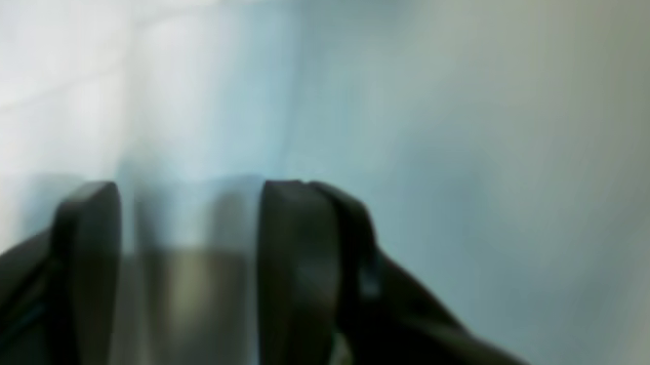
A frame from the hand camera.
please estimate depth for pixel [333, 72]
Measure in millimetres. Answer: Approximately 154 mm.
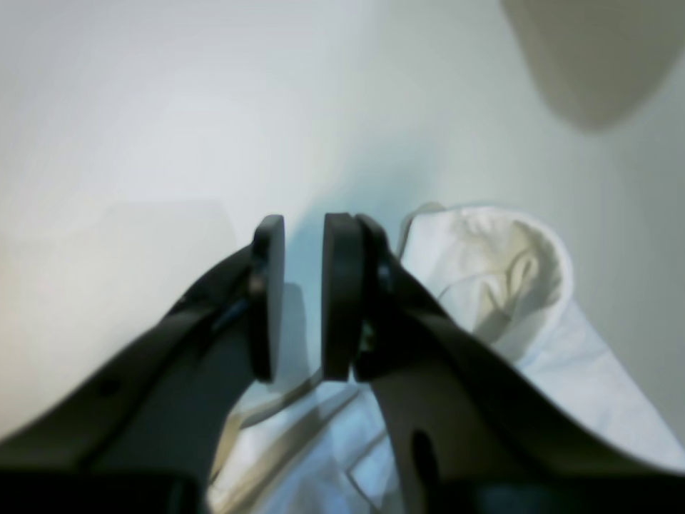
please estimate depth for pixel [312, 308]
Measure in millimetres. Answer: Approximately 179 mm.
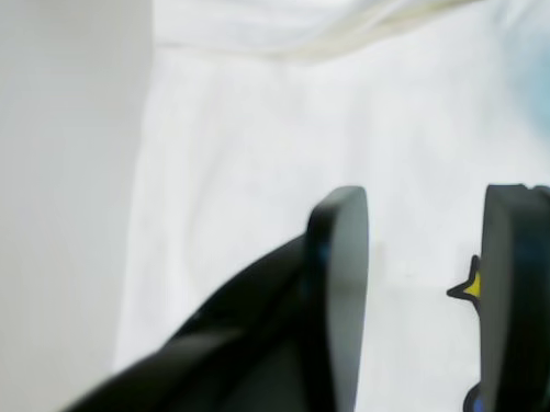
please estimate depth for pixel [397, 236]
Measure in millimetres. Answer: Approximately 196 mm.
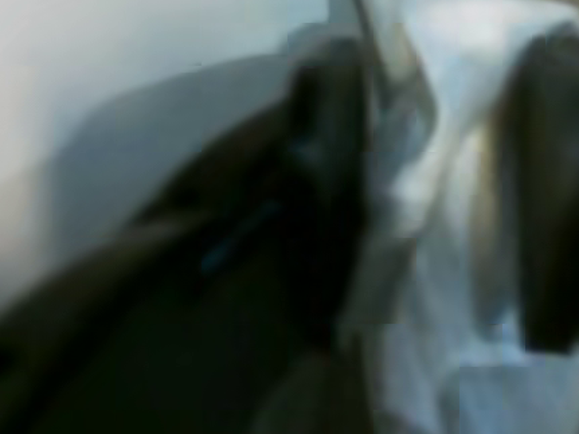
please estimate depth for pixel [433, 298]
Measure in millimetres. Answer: Approximately 109 mm.
